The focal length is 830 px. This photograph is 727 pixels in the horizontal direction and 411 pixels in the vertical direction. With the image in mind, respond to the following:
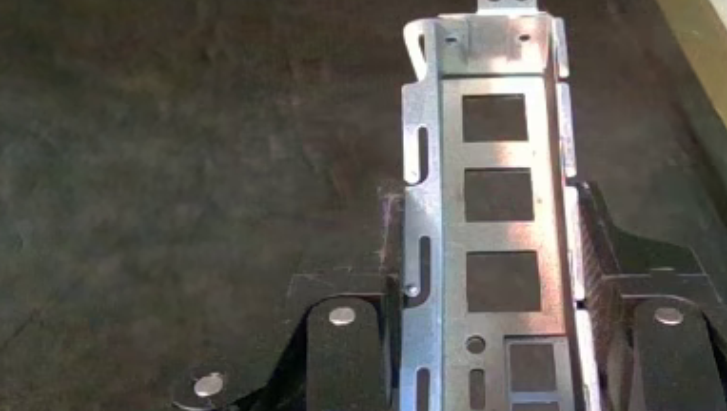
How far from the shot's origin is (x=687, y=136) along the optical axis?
1.183 ft

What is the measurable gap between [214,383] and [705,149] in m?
0.304

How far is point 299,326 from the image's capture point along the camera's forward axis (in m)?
0.123

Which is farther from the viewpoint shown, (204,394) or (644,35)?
(644,35)

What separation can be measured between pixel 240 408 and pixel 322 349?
0.014 m

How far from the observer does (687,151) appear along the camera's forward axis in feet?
1.161

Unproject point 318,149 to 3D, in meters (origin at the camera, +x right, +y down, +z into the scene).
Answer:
(-0.014, -0.019, 0.279)

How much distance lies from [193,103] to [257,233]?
49 millimetres

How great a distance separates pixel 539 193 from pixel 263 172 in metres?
0.124

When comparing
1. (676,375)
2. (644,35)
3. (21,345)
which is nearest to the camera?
(676,375)

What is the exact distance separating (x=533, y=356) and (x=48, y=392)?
0.122m

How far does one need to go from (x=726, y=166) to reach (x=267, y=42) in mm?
205

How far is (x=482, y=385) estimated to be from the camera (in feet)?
0.465

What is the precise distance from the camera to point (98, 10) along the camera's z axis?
275 millimetres

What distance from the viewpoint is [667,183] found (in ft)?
1.109

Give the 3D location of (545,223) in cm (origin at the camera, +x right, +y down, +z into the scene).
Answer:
(3.5, 0.3, 15.7)

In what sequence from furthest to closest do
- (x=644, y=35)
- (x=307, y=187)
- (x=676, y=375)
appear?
(x=644, y=35), (x=307, y=187), (x=676, y=375)

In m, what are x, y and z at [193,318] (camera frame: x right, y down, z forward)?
(-0.045, 0.031, 0.229)

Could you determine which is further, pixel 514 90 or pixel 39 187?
pixel 39 187

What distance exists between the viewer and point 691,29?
15.94 inches

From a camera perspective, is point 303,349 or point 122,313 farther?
point 122,313

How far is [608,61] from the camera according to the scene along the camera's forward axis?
369 millimetres

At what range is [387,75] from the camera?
1.021ft
